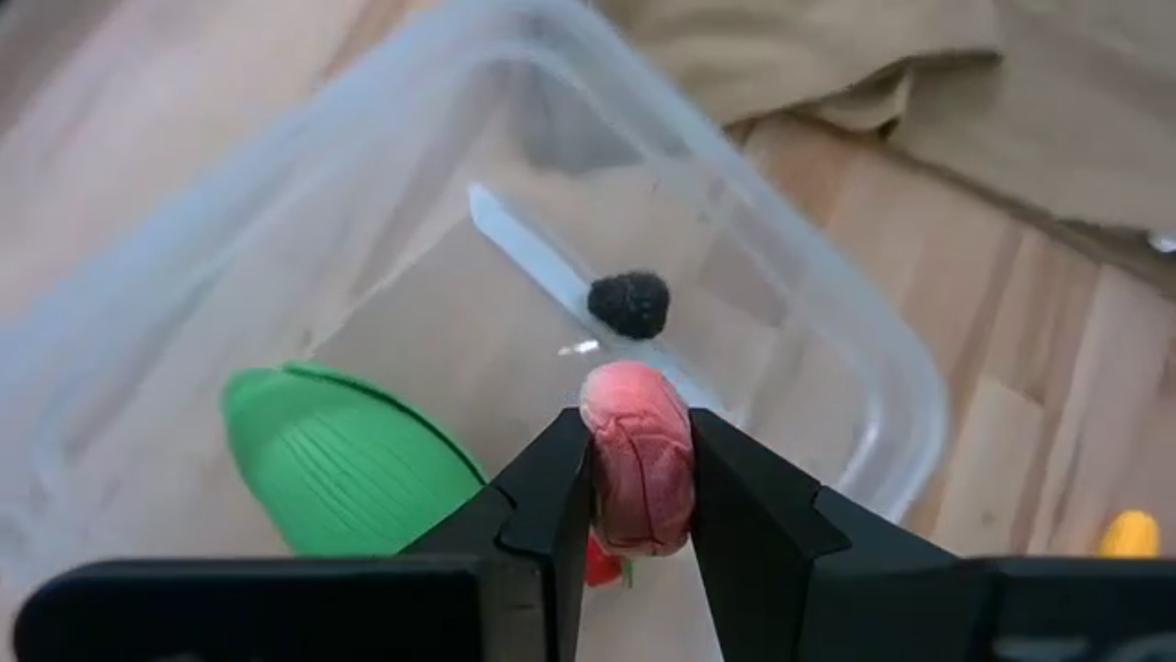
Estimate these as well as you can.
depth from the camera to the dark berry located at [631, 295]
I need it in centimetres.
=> 19.6
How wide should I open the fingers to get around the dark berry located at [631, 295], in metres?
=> 0.027
